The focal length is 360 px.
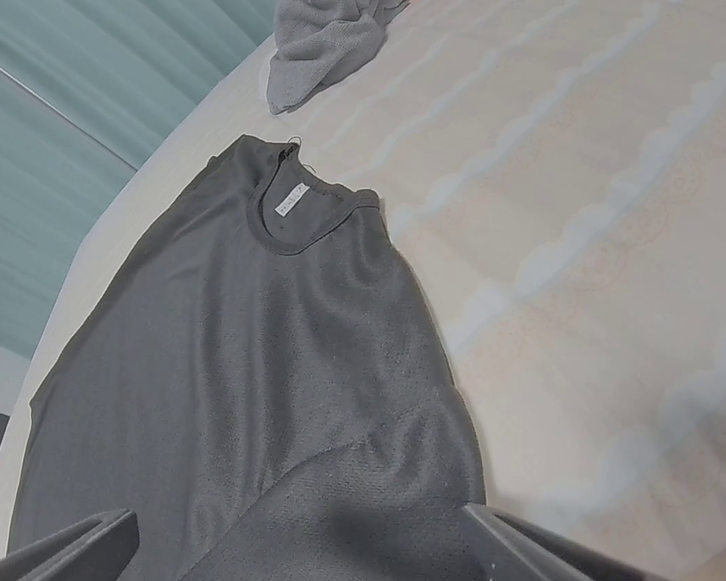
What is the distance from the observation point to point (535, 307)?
141 mm

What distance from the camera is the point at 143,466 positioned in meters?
0.21

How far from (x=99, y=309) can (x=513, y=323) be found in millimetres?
546

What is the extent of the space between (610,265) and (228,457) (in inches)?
7.95

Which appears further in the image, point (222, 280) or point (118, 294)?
point (118, 294)

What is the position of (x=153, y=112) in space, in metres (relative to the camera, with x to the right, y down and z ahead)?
(-0.895, -0.832, 1.360)

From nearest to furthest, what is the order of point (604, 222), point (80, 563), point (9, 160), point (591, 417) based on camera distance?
point (80, 563) < point (591, 417) < point (604, 222) < point (9, 160)

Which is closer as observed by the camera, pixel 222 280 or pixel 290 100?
pixel 222 280

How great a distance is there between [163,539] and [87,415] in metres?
0.24

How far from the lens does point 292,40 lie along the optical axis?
0.39 metres

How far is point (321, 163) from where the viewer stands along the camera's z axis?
0.983 ft

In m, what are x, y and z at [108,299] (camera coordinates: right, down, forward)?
(-0.368, 0.004, 0.440)

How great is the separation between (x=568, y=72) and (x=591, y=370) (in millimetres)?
195

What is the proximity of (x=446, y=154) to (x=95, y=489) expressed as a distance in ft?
1.26

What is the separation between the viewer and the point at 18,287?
4.936 ft

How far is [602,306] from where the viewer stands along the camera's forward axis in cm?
12.7

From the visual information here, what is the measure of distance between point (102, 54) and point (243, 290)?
5.376 ft

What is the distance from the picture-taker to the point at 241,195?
13.48 inches

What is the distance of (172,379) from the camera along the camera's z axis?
241mm

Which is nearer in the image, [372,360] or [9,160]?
[372,360]

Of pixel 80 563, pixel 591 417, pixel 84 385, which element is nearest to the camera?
pixel 80 563

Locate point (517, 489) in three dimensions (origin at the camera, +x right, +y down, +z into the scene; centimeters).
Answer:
(5.5, 6.4, 10.7)

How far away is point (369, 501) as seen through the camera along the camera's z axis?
12.0 cm
